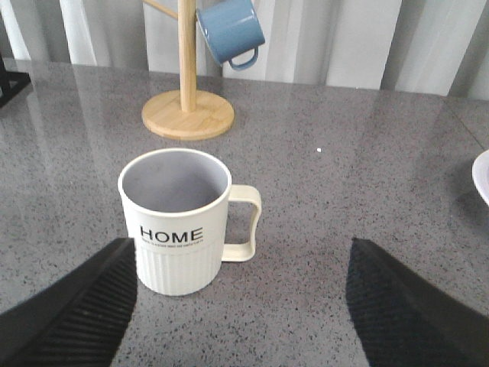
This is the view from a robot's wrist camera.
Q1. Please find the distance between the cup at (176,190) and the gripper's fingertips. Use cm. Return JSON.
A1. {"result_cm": 22.8}

